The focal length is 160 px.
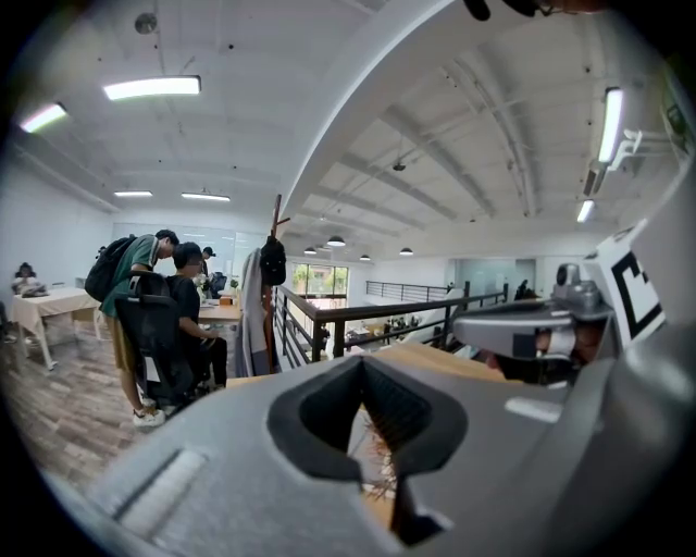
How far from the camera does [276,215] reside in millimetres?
977

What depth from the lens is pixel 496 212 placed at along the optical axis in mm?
4287

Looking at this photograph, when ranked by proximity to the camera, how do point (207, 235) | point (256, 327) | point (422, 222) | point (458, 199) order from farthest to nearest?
1. point (422, 222)
2. point (458, 199)
3. point (207, 235)
4. point (256, 327)

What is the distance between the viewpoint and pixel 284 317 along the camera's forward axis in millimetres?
1946

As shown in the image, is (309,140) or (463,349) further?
(309,140)

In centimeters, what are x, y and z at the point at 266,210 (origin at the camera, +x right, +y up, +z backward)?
(-253.5, 193.3, -432.1)

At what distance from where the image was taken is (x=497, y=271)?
5.03m

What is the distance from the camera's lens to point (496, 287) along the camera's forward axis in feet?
16.60

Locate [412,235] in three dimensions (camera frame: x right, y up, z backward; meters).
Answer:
(2.413, 1.643, -6.326)

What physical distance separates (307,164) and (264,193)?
386.9 cm

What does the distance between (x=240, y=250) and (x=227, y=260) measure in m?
0.48

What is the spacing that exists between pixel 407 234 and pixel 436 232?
1169mm

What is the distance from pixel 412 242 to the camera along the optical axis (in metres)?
6.29

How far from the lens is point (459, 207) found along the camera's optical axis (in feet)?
15.18

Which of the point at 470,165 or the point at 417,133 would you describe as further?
the point at 470,165

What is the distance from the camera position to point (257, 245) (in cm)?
446.2

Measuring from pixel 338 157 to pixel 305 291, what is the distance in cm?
560.8
